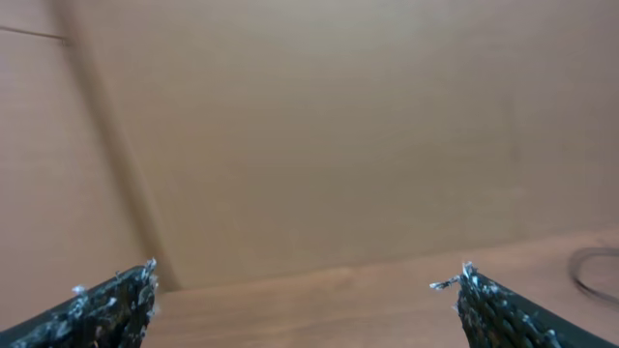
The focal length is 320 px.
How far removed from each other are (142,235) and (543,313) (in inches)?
34.22

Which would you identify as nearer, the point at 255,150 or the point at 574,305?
the point at 574,305

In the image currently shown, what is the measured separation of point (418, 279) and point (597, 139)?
1.404 ft

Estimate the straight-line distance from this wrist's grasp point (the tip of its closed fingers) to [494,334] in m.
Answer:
0.051

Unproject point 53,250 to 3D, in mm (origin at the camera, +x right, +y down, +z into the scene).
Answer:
(-491, 146, 594)

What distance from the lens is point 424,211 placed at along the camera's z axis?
0.669 metres

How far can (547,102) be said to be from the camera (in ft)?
1.901

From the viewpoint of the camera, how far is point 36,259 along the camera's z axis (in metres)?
0.563

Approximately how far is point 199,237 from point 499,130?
698 millimetres

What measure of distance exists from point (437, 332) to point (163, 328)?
55.1 cm

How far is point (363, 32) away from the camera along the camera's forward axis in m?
0.583

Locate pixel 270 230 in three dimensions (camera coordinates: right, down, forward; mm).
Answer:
(-93, 130, 730)

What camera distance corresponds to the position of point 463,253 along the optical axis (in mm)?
648

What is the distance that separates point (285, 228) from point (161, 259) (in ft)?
1.142

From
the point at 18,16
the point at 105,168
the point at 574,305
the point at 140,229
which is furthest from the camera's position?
the point at 140,229

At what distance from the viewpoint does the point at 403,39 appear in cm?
57.8

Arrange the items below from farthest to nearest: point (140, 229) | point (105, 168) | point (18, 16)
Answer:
1. point (140, 229)
2. point (105, 168)
3. point (18, 16)

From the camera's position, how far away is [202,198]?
73.2cm

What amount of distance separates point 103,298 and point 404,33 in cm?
62.0

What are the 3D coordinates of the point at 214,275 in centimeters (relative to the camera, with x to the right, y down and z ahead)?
(-24.3, 25.3, 79.0)

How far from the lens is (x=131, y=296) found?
0.084 metres

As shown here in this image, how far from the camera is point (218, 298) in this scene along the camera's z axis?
0.727m

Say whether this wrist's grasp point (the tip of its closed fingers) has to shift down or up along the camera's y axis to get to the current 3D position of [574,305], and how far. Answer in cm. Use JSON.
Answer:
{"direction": "down", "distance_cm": 16.4}

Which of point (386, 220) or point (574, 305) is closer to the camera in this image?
point (574, 305)

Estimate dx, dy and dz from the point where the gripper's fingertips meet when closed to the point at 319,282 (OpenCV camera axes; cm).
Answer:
(2.1, 20.2, 58.9)

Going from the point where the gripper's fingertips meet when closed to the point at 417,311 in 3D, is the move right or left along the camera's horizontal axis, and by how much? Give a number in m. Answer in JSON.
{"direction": "right", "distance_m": 0.184}

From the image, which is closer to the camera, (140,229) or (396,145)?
(396,145)
